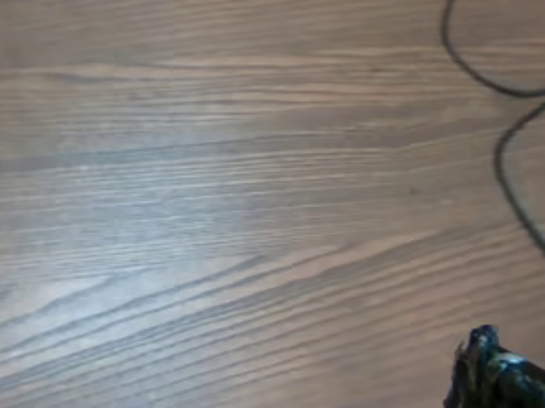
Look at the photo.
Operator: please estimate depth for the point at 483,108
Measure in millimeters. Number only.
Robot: 546
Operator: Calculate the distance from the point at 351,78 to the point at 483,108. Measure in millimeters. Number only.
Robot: 120
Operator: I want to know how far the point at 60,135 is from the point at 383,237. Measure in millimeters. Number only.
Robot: 255
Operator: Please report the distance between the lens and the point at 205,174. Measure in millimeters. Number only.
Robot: 447
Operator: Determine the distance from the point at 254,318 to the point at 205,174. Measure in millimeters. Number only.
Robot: 109
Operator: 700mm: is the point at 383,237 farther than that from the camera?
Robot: nope
